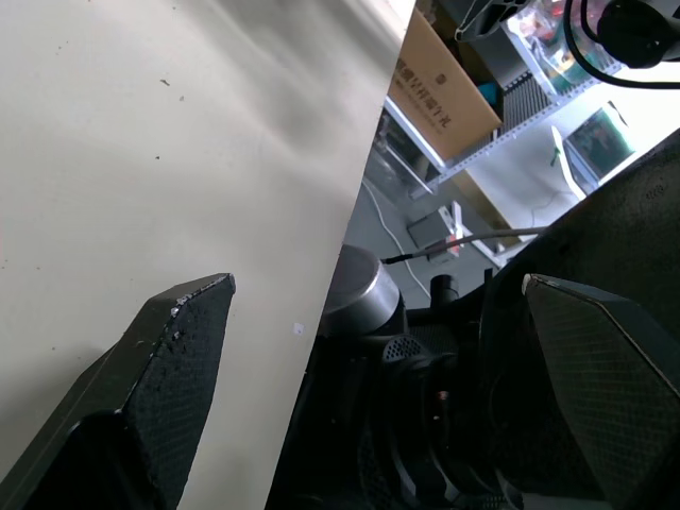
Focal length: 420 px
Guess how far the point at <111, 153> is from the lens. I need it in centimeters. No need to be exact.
12
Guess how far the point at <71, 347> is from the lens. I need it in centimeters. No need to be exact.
10
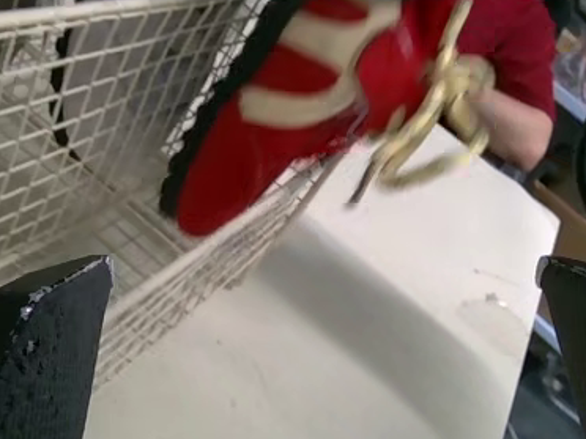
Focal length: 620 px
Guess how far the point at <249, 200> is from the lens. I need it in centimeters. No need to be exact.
23
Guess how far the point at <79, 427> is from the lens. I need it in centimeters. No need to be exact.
8
